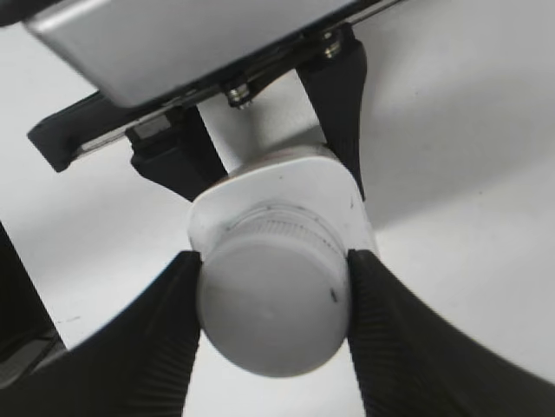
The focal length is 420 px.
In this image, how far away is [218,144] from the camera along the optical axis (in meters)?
0.227

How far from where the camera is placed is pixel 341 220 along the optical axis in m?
0.111

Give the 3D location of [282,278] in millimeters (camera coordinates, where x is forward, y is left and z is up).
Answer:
(88, -1, -18)

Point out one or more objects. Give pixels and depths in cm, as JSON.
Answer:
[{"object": "cap", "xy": [273, 308], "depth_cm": 9.1}]

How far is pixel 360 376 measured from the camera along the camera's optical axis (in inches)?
4.18

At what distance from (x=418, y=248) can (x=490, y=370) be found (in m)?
0.157

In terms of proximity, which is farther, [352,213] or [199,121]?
[199,121]

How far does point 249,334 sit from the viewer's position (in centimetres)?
9.4

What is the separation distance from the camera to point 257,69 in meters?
0.136

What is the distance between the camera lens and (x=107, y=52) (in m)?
0.072

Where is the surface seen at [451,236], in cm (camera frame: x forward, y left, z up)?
(21.4, -8.6, -2.2)

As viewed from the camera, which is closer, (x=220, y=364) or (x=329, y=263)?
(x=329, y=263)

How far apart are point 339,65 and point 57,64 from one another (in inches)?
6.67

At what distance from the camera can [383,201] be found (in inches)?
8.53

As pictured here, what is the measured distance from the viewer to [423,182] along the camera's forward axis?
211 mm

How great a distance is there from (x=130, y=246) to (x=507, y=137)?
0.689 feet

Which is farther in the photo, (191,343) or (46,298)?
(46,298)

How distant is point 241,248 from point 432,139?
0.147m
